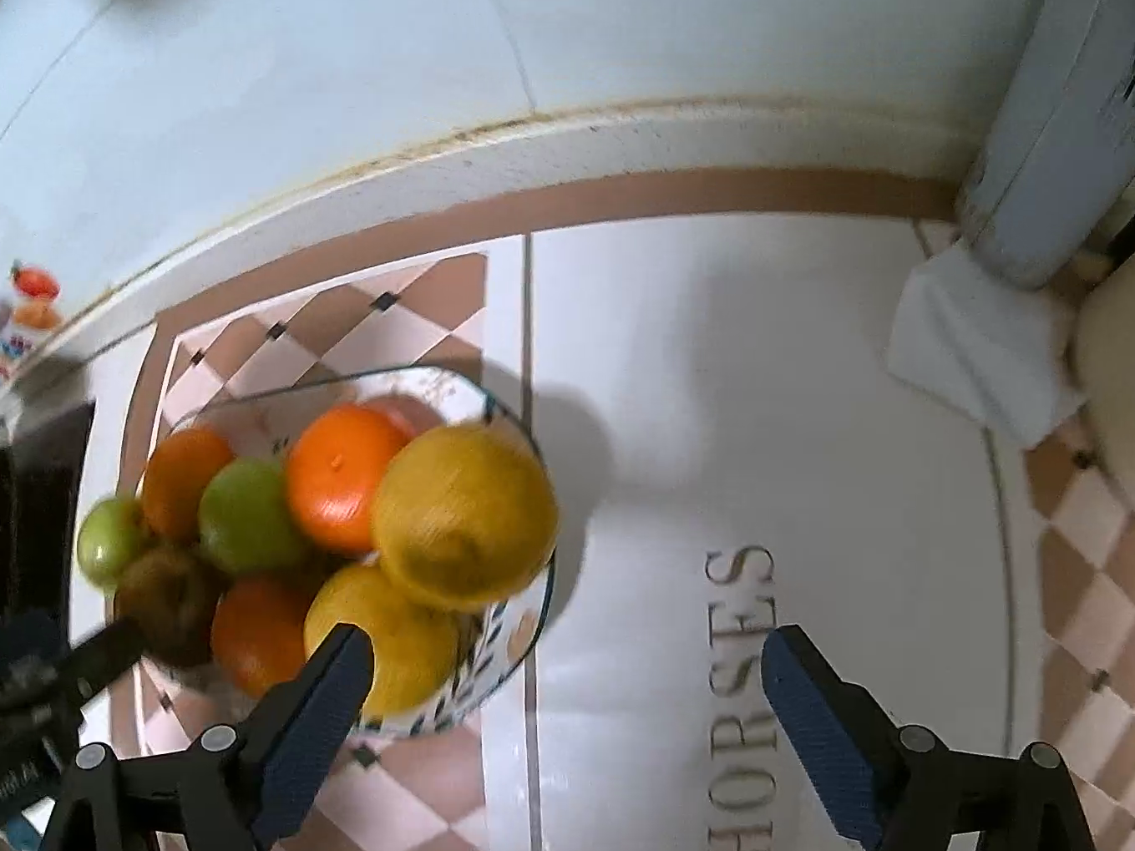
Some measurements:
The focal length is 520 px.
Input: Checking: how far is the dish at pixel (524, 647) from my camera right now?
Output: 17.9 centimetres.
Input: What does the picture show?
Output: A bowl of yellow, orange, green and brown fruit sits on a table surface with a checkered pattern and printed lettering, with dark gripper fingers in the foreground.
Input: Quick check: width of the big lemon at pixel (465, 518)?
Output: 6.1 centimetres.
Input: Which is farther out, the white cloth at pixel (973, 343) or the big lemon at pixel (465, 518)?
Output: The white cloth.
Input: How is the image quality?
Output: The picture is somewhat soft and grainy, with moderate indoor lighting and soft shadows.
